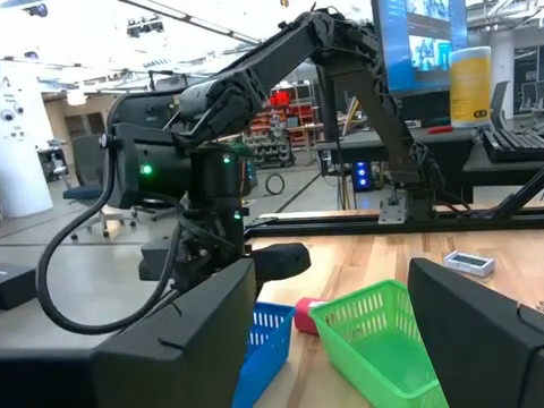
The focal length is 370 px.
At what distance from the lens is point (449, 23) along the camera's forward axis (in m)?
1.185

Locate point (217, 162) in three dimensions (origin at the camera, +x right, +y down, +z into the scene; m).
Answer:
(-0.053, -0.041, 0.368)

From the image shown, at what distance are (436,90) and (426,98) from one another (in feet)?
0.125

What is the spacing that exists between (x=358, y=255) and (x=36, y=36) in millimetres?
5464

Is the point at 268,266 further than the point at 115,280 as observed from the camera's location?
No

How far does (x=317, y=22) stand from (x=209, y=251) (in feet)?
1.063

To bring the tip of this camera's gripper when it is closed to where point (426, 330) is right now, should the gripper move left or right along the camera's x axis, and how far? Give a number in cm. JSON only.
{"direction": "right", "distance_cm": 2.1}

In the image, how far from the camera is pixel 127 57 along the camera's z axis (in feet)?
15.990

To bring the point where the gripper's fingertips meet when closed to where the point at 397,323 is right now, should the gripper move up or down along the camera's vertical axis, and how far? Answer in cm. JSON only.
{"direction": "down", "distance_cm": 11.1}

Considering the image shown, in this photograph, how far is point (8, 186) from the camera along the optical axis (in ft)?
16.376

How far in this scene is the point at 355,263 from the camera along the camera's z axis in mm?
601

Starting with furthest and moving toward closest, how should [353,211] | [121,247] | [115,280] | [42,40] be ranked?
[42,40] → [121,247] → [115,280] → [353,211]

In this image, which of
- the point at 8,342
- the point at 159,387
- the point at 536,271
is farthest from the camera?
the point at 8,342

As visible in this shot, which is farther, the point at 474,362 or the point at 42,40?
the point at 42,40

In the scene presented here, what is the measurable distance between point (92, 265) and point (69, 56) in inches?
115.74

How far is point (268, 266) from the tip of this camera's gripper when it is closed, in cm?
23.2

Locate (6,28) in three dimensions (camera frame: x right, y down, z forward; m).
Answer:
(-3.135, -2.075, 4.603)

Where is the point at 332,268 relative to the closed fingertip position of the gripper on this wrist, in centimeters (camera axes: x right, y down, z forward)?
(8.1, 8.5, 48.8)

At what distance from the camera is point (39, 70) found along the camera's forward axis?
493.1 cm

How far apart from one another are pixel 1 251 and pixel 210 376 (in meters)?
4.911

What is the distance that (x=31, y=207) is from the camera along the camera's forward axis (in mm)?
5173

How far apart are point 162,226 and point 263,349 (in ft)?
13.372

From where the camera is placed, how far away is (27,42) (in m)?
4.688

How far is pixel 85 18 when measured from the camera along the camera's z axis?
4.638m

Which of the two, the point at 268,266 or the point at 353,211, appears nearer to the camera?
the point at 268,266

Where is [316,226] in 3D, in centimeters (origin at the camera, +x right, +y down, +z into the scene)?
(9.6, 4.7, 76.9)

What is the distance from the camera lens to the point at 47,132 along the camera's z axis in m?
5.179
